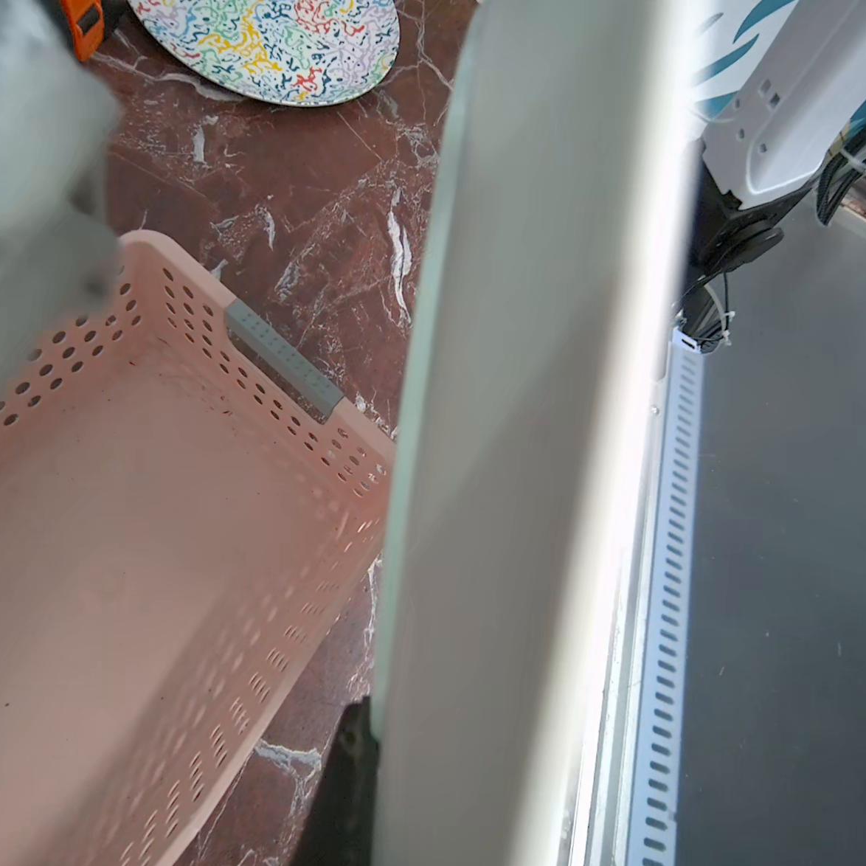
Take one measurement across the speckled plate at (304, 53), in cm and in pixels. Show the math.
Physical span ≈ 21.1 cm
Edge pixels: (172, 53), (396, 53)
Span in pixels = 396 - 172 = 224 px
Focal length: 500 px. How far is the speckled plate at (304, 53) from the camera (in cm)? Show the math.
Depth = focal length · physical span / span in pixels = 500 · 21.1 / 224 = 47.1 cm
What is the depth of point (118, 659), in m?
0.28
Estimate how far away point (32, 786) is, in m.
0.26
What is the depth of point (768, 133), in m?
0.30
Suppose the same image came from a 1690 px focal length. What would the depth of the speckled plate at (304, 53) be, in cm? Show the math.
Depth = focal length · physical span / span in pixels = 1690 · 21.1 / 224 = 159.2 cm
